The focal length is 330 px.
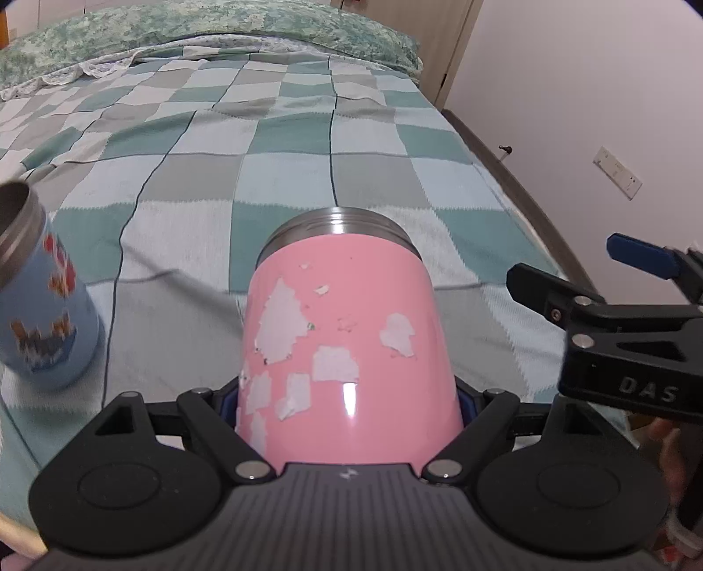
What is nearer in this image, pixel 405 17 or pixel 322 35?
pixel 322 35

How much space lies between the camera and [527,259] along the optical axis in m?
0.285

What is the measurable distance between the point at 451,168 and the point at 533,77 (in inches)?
57.59

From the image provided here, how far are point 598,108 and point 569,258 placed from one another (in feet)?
2.185

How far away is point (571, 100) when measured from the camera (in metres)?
1.009

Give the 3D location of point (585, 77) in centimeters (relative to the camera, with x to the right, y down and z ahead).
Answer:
(100.3, -92.5, 90.0)

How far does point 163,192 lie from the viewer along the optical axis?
26.5 centimetres

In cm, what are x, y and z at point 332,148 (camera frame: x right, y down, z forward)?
(-2.1, -17.1, 36.3)

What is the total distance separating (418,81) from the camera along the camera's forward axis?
835 mm

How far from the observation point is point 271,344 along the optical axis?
0.095 metres

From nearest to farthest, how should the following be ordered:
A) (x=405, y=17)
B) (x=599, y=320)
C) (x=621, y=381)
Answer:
1. (x=621, y=381)
2. (x=599, y=320)
3. (x=405, y=17)

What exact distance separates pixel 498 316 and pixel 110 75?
880 mm

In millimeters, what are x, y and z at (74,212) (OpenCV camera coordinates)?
(-268, -78, 227)

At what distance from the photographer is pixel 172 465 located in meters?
0.054

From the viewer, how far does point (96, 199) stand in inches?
9.64

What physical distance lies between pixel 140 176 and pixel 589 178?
4.712 feet

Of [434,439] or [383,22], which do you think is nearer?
[434,439]

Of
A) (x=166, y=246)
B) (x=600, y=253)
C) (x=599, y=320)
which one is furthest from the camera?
(x=600, y=253)

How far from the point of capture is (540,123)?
1225mm

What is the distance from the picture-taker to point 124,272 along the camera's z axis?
0.200m

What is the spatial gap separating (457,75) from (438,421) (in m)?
2.364

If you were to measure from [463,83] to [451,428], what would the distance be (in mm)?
2288
